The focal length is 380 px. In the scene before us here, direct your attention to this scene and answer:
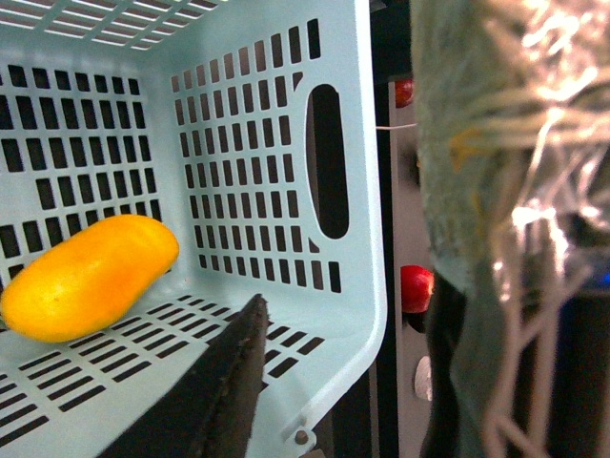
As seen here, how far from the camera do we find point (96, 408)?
20.5cm

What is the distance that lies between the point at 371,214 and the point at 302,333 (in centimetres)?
10.1

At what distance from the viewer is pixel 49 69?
26.2 centimetres

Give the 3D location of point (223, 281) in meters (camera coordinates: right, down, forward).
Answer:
(-0.072, 0.042, 0.339)

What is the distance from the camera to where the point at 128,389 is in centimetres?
21.9

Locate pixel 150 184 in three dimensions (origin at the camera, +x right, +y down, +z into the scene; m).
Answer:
(-0.134, -0.043, 0.329)

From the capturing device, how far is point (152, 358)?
248 mm

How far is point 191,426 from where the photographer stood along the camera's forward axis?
0.062m

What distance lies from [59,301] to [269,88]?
0.198m

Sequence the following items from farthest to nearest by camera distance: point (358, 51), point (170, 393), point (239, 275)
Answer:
point (239, 275), point (358, 51), point (170, 393)

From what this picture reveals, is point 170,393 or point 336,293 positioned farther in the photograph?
point 336,293

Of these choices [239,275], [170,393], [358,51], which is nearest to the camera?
[170,393]

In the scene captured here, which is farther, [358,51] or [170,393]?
[358,51]

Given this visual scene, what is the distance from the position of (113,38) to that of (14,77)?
2.75 inches

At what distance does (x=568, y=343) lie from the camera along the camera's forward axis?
0.277 ft

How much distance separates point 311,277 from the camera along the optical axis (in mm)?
290

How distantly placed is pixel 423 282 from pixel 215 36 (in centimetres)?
59.7

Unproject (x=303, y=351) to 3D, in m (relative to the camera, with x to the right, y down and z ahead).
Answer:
(-0.001, 0.080, 0.259)

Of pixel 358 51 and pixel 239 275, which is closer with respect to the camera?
pixel 358 51

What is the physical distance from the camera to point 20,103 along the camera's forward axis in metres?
0.250

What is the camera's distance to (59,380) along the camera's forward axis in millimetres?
231

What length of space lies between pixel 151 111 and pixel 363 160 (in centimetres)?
19.3

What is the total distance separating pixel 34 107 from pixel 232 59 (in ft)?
0.455
